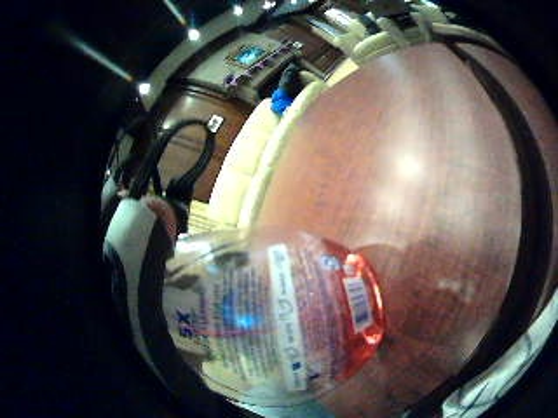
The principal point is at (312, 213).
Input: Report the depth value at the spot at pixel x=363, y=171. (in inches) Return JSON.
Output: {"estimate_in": 5.0}
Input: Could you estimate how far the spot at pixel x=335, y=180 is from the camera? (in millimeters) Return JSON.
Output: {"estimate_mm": 160}
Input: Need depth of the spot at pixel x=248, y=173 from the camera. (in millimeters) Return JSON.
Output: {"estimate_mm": 666}
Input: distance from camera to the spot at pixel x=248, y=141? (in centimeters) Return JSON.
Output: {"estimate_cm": 64.8}
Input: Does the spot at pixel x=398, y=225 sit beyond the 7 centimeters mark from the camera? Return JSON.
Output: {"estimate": true}
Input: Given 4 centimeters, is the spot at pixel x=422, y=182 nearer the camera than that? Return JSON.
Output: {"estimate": false}
